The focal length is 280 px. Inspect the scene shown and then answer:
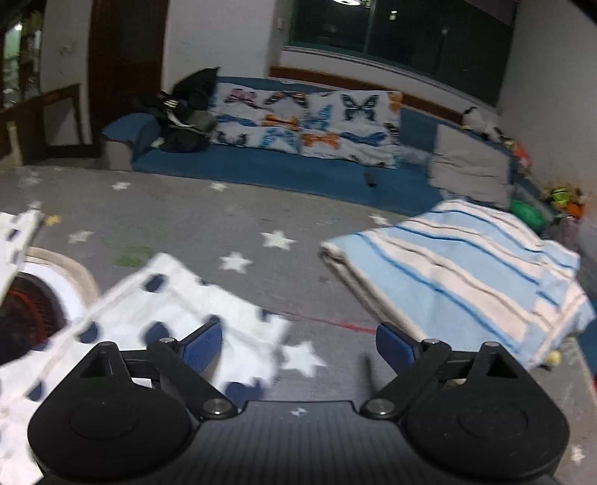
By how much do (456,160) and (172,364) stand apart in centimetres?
185.0

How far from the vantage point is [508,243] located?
0.666ft

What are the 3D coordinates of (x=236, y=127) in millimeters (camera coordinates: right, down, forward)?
(-344, -725, 1409)

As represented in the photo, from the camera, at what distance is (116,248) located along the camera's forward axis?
0.22 m

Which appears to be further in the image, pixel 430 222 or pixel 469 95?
pixel 469 95

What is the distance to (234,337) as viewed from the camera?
161mm

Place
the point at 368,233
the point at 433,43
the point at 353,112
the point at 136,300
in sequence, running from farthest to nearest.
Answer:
1. the point at 433,43
2. the point at 353,112
3. the point at 368,233
4. the point at 136,300

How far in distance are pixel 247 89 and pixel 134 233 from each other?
156.9 centimetres

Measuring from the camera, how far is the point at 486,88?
1.84 metres

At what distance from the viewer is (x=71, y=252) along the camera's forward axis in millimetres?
202

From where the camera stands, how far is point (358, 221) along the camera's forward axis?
12.19 inches

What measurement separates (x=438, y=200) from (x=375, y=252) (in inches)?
50.44

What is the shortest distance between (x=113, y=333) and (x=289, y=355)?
4.60 inches

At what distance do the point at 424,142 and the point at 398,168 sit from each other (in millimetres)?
273

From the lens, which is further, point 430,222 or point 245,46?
point 245,46

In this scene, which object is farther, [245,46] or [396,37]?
[396,37]

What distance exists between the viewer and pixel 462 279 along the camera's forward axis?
7.18 inches

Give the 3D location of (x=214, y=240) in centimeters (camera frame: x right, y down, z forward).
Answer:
(-7.5, -1.6, 24.6)

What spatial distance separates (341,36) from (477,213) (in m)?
2.46

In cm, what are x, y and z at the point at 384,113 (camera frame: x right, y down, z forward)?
(51.1, -84.3, 141.6)

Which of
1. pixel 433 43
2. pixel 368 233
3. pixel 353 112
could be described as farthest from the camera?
pixel 433 43

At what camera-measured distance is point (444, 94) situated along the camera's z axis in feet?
6.14

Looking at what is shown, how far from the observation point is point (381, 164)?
1.49 meters
